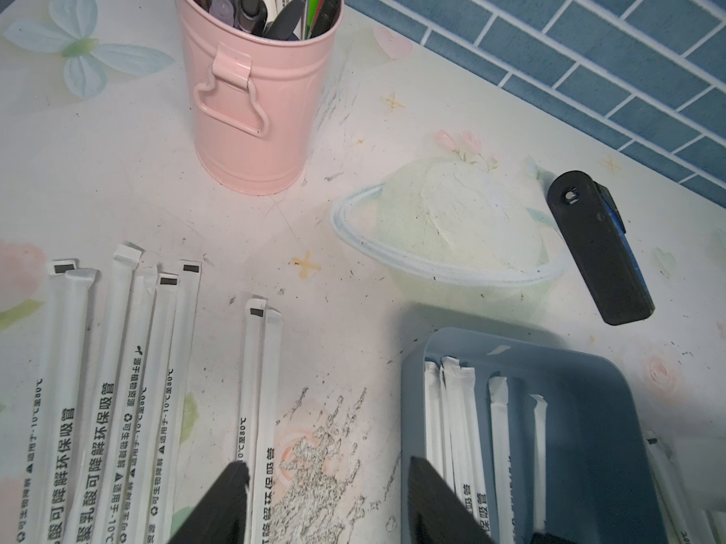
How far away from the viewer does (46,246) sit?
0.177 meters

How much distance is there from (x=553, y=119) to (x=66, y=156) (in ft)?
1.825

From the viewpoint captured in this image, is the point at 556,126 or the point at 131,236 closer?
the point at 131,236

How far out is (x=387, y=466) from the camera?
21.1 cm

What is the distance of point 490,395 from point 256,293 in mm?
201

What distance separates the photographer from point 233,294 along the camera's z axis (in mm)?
213

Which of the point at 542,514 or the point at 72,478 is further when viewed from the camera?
the point at 542,514

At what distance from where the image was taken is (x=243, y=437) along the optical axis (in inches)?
7.06

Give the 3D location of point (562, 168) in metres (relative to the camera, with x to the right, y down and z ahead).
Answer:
(0.251, -0.122, 0.435)

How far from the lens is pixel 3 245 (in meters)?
0.168

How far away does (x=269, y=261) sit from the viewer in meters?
0.233

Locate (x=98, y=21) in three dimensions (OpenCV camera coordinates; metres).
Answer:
(-0.233, -0.206, 0.254)

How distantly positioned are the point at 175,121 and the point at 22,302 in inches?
6.58

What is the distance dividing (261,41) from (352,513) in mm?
260

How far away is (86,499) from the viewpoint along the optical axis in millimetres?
141

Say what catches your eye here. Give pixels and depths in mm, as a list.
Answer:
- stapler (599,254): 354 mm

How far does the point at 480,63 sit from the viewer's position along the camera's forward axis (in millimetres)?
461

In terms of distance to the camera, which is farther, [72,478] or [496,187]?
[496,187]
